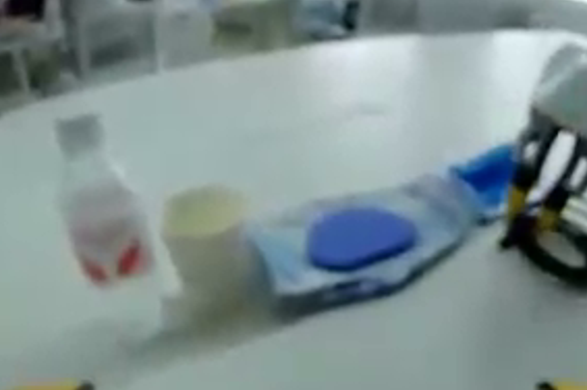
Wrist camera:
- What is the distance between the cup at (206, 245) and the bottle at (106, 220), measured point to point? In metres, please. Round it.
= 0.07
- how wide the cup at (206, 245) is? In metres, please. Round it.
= 0.06
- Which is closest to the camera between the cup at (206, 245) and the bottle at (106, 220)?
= bottle
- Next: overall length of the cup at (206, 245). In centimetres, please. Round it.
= 10
